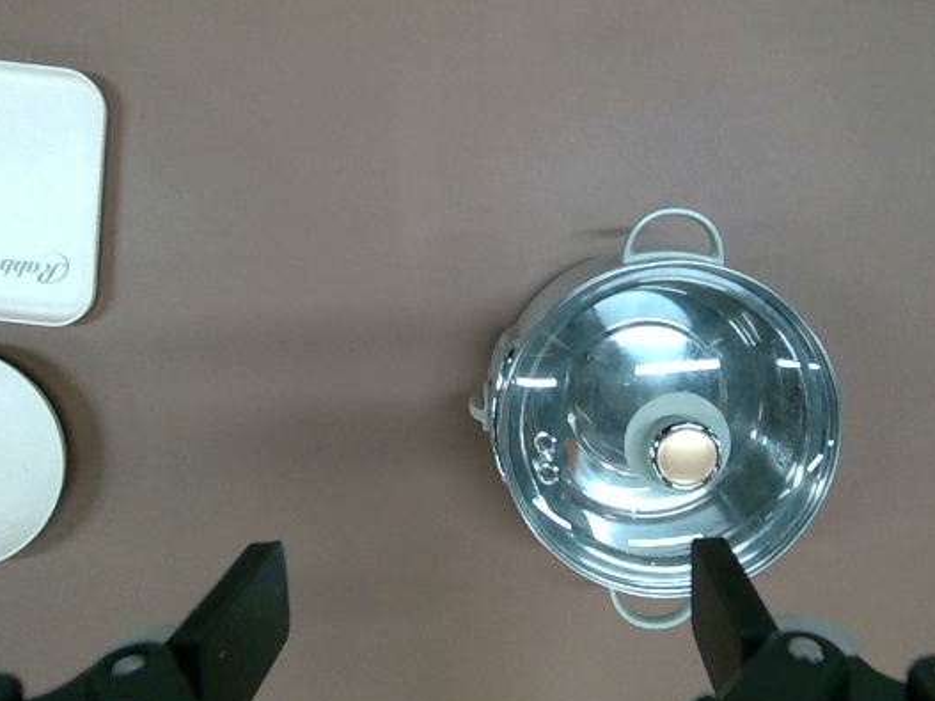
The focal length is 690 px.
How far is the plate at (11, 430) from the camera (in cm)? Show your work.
Real span ≈ 16.1 cm
Edges: (14, 370), (14, 554)
Span in pixels = 554 − 370 = 184 px
Distance = focal length × real span / span in pixels = 690 × 16.1 / 184 = 60.4 cm
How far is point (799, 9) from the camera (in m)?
0.585
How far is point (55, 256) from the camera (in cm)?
58.8
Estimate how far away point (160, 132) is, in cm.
58.7
